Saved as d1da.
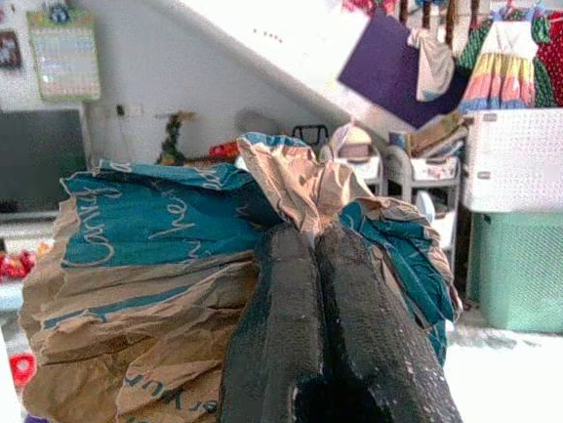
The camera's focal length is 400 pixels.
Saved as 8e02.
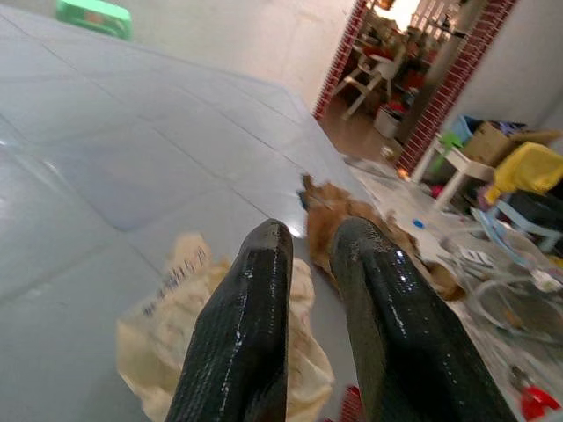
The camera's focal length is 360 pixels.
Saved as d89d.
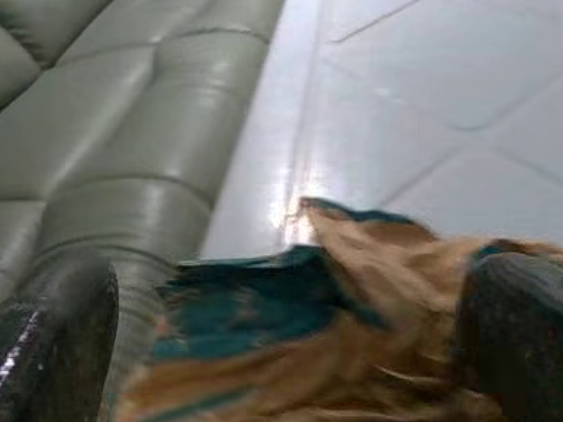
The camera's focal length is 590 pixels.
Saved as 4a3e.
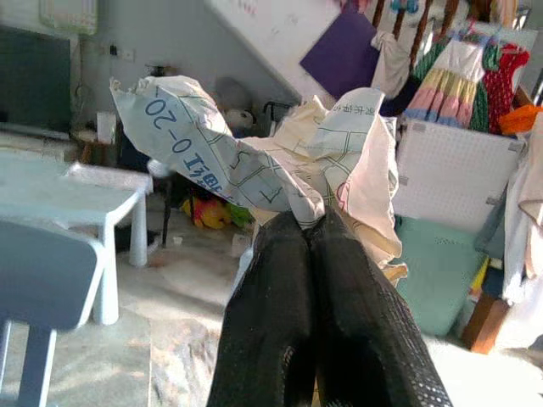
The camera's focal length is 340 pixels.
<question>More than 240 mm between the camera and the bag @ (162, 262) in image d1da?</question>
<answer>Nope.</answer>
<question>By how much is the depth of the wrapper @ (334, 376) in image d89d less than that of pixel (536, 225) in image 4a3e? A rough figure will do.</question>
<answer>1134 mm.</answer>
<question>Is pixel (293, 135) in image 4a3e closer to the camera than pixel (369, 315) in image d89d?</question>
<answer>Nope.</answer>
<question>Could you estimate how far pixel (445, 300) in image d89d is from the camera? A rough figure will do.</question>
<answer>109 mm.</answer>
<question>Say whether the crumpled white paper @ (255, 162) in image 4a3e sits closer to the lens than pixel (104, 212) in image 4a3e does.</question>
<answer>Yep.</answer>
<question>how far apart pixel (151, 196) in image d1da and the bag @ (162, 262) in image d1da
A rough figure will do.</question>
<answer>22 mm.</answer>
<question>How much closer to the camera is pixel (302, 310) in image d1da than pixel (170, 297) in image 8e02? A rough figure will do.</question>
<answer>81 mm.</answer>
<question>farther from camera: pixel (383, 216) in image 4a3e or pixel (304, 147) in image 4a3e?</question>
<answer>Pixel (304, 147) in image 4a3e.</answer>
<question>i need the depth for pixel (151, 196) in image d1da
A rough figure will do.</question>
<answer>116 mm.</answer>
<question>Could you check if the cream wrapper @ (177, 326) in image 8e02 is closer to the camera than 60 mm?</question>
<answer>Nope.</answer>
